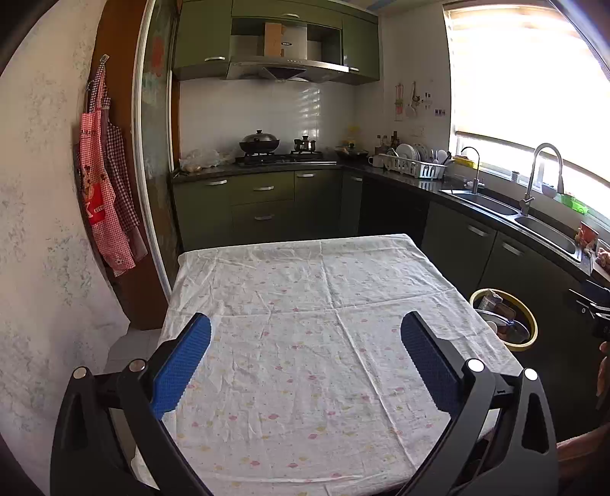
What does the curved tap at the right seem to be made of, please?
Shiny metal

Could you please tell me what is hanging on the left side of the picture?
Red and dark checked aprons

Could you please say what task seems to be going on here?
Possibly spreading or smoothing a cloth

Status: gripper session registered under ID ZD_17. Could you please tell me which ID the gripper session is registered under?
ZD_17

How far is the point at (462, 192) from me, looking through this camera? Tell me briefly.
The camera is 3.5 feet from the point at (462, 192).

